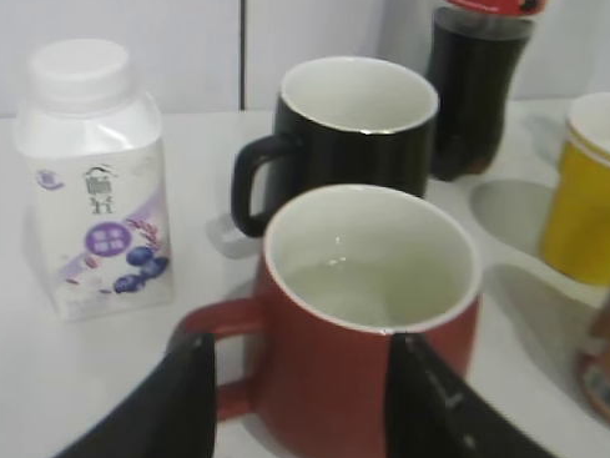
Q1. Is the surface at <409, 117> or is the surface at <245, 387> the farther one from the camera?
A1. surface at <409, 117>

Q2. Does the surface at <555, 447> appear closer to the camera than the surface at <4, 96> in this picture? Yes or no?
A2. Yes.

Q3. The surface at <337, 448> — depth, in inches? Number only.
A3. 8.6

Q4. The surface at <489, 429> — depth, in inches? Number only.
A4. 3.3

